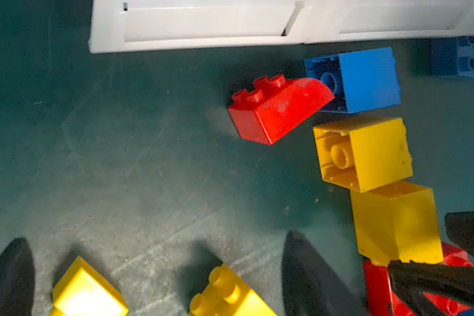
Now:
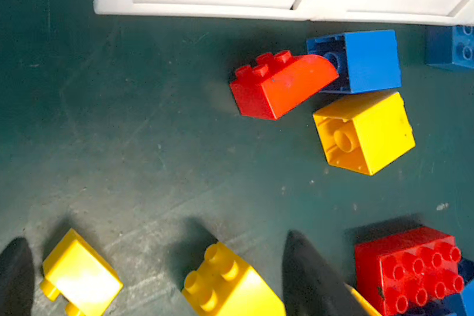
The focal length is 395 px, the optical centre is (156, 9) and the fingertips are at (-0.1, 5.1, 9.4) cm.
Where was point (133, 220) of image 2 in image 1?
[138, 245]
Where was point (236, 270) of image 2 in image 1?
[238, 293]
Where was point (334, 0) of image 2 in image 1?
[326, 24]
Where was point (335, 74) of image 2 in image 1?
[330, 95]
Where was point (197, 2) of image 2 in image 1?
[188, 35]
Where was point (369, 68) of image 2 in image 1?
[364, 89]
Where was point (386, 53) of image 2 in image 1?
[382, 71]
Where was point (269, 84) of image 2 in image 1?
[263, 110]
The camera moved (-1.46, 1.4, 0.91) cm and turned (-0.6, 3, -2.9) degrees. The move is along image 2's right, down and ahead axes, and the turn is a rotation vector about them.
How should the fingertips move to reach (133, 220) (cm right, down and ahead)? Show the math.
Match in image 1: (138, 245)
Lens distortion: small
Without the rotation = (138, 245) rotated by (0.6, -3, 2.9) degrees = (106, 239)
Parallax in x = 106 - 133 = -27 px
Pixels from centre = 106 - 156 = -50 px
Depth = (focal length * move right - pixels from centre * move ahead) / parallax = (395 * (-1.46) - (-50) * 0.91) / (-27) = (-576.7 - (-45.5)) / (-27) = -531.2 / (-27) = 19.7 cm
Right of the camera ~ -1.1 cm
Down from the camera ~ 9.8 cm
Offset = (right, down, depth) - fingertips = (-1.1, 9.8, 19.7) - (-0.1, 5.1, 9.4) = (-1.0, 4.7, 10.3) cm
If I closed now, would that point be between the fingertips? no
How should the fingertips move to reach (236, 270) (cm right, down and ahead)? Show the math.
Match in image 1: (238, 293)
Lens distortion: small
Without the rotation = (238, 293) rotated by (0.6, -3, 2.9) degrees = (202, 288)
Parallax in x = 202 - 236 = -34 px
Pixels from centre = 202 - 156 = 46 px
Depth = (focal length * move right - pixels from centre * move ahead) / parallax = (395 * (-1.46) - 46 * 0.91) / (-34) = (-576.7 - 41.86) / (-34) = -618.56 / (-34) = 18.2 cm
Right of the camera ~ 3.7 cm
Down from the camera ~ 11.2 cm
Offset = (right, down, depth) - fingertips = (3.7, 11.2, 18.2) - (-0.1, 5.1, 9.4) = (3.8, 6.1, 8.8) cm
If I closed now, would that point be between the fingertips? no
